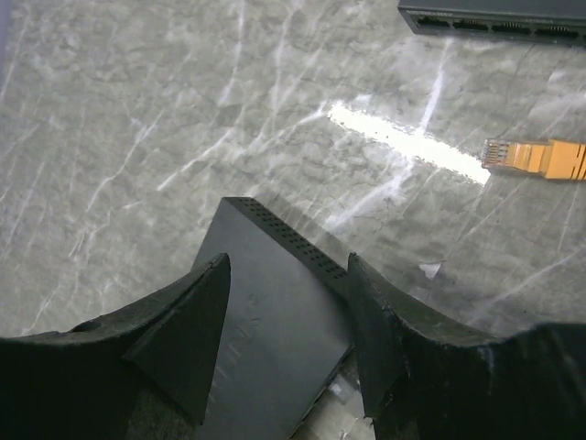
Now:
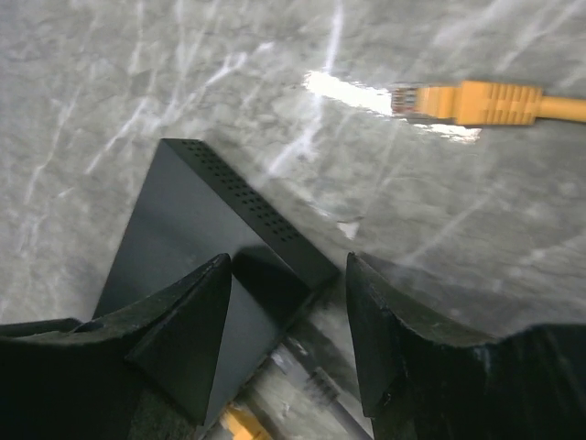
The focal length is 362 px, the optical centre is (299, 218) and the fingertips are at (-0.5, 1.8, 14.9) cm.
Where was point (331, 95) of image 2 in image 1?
[425, 148]
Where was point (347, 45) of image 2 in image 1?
[445, 106]
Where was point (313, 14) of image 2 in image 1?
[414, 75]
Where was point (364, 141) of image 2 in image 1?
[454, 192]
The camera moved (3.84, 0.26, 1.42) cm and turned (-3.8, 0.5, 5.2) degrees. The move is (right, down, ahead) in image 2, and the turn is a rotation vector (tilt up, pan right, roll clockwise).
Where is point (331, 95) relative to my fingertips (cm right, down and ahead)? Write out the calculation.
Match in image 1: (425, 148)
Lens distortion: small
Corrected for the turn = (425, 148) rotated by (3.8, -0.5, -5.2) degrees = (415, 112)
Disparity in x = 415 − 331 = 84 px
Pixels from centre = 415 − 299 = 116 px
Depth = (focal length × move right − pixels from centre × move ahead) / disparity = (362 × 3.84 − 116 × 1.42) / 84 = (1390.08 − 164.72) / 84 = 1225.36 / 84 = 14.6 cm
Right of the camera = (x − centre x) × depth / focal length = (331 − 299) × 14.6 / 362 = 1.3 cm
Down from the camera = (y − centre y) × depth / focal length = (95 − 218) × 14.6 / 362 = -5.0 cm
Offset = (right, down, depth) − fingertips = (1.3, -5.0, 14.6) − (-0.5, 1.8, 14.9) = (1.8, -6.8, -0.3) cm
Between the fingers? no
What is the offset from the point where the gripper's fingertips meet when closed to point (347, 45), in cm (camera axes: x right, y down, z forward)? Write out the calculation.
Match in image 1: (445, 106)
Lens distortion: small
Corrected for the turn = (445, 106) rotated by (3.8, -0.5, -5.2) degrees = (433, 67)
Disparity in x = 433 − 347 = 86 px
Pixels from centre = 433 − 299 = 134 px
Depth = (focal length × move right − pixels from centre × move ahead) / disparity = (362 × 3.84 − 134 × 1.42) / 86 = (1390.08 − 190.28) / 86 = 1199.8 / 86 = 14.0 cm
Right of the camera = (x − centre x) × depth / focal length = (347 − 299) × 14.0 / 362 = 1.9 cm
Down from the camera = (y − centre y) × depth / focal length = (45 − 218) × 14.0 / 362 = -6.7 cm
Offset = (right, down, depth) − fingertips = (1.9, -6.7, 14.0) − (-0.5, 1.8, 14.9) = (2.4, -8.5, -0.9) cm
Between the fingers? no
